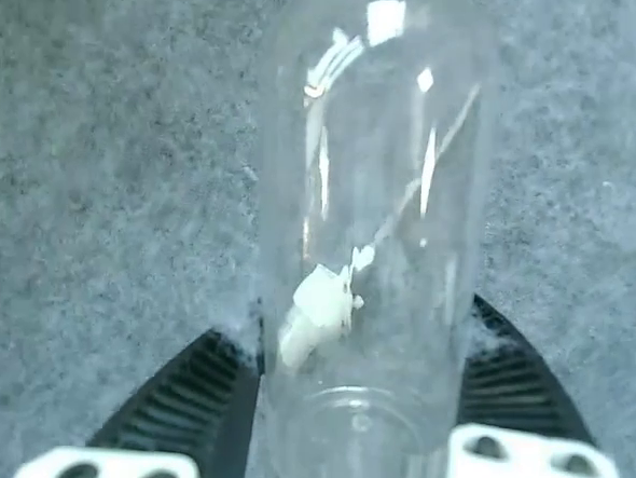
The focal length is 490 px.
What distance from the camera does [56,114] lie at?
0.20 meters

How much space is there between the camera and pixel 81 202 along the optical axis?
0.658 ft

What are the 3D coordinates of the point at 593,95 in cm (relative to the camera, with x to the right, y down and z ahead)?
(10.4, -5.4, 18.6)

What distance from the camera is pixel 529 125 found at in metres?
0.19

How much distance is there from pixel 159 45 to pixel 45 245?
95 mm

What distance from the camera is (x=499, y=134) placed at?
0.19 meters

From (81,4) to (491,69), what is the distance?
164 millimetres

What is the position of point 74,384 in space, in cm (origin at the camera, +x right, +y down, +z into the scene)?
(-10.3, 6.2, 20.5)

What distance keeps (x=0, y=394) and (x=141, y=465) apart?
17.6cm

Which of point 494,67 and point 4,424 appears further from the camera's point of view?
point 4,424

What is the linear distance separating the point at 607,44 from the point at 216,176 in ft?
0.52

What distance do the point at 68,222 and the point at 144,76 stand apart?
2.69 inches

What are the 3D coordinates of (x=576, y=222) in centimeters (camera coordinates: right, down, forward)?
(9.9, -0.6, 18.9)

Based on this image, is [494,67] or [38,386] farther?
[38,386]

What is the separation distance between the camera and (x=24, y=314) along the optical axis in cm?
20.5

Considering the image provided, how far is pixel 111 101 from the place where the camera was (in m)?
0.20

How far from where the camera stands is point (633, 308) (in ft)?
0.62

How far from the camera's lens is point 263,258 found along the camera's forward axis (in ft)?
0.64

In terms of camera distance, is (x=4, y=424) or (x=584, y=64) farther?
(x=4, y=424)

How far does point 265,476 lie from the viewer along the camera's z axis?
20.2 cm

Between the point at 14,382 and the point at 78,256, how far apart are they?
6.2 cm
